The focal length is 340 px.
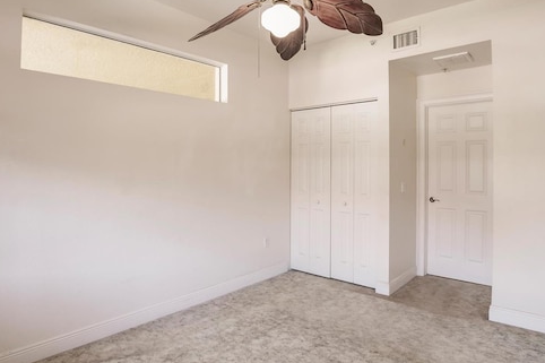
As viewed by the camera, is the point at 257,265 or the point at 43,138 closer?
the point at 43,138

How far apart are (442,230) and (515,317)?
1356 millimetres

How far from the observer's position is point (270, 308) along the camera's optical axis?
131 inches

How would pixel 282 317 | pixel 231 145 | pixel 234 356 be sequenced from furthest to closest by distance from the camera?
pixel 231 145, pixel 282 317, pixel 234 356

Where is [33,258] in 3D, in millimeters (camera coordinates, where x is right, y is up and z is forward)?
(-1661, -534, 2539)

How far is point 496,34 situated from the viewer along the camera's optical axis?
110 inches

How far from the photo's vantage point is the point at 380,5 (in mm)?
3062

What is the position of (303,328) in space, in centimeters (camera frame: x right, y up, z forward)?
(27, -123, 288)

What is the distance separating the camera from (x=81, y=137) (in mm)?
2736

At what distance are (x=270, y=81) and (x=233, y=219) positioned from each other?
1.75 metres

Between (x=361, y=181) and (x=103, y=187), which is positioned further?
(x=361, y=181)

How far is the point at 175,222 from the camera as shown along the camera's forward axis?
3.32 meters

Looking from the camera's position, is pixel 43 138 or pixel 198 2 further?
pixel 198 2

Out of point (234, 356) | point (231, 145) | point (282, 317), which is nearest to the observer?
point (234, 356)

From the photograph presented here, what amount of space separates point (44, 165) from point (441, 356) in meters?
3.15

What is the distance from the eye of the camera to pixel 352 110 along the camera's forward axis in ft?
12.8

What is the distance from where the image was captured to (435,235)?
4.04 metres

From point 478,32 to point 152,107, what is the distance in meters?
3.02

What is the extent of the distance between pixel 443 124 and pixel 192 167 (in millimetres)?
2925

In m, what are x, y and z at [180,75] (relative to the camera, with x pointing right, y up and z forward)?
(-0.90, 1.06, 3.44)

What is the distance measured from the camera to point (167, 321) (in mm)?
3121

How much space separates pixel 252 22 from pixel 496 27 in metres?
2.30

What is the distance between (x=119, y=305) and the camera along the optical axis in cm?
297
